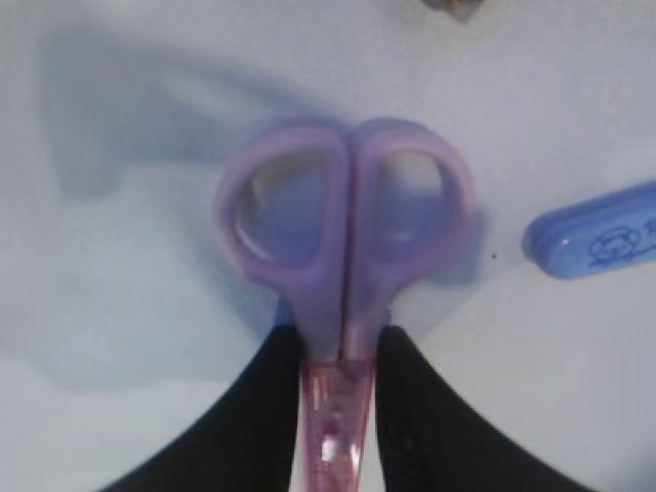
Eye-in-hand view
distance camera to the pink plastic-handled scissors = 11.4cm.
shift to point the gripper at the pink plastic-handled scissors = 0.0cm right, 2.2cm up.
